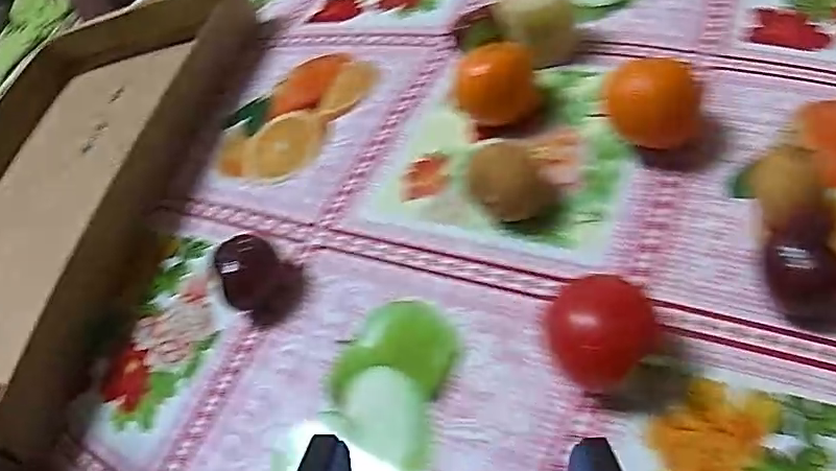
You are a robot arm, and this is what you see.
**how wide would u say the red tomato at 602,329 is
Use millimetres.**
29

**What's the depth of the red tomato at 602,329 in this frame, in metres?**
0.160

